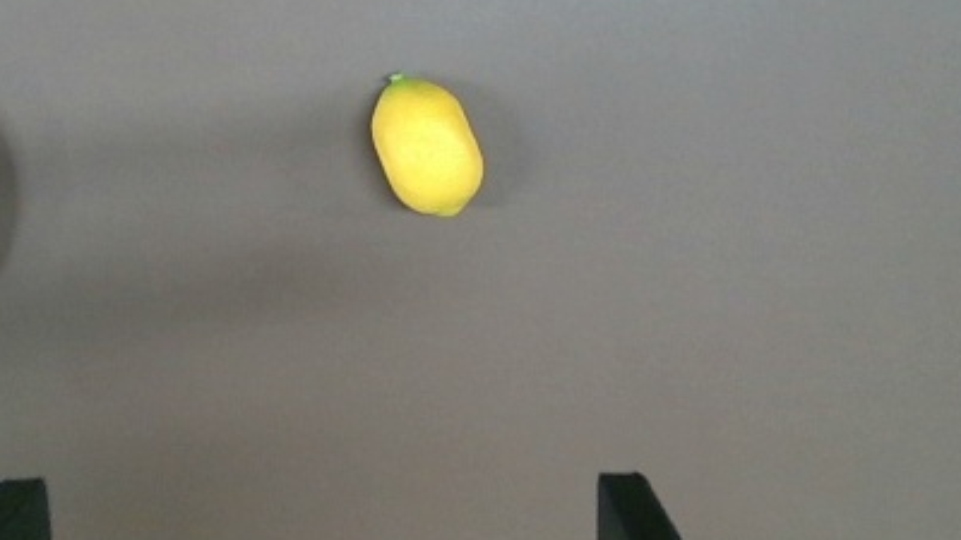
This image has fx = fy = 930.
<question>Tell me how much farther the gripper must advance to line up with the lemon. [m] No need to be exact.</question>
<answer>0.39 m</answer>
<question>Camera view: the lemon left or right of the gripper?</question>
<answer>right</answer>
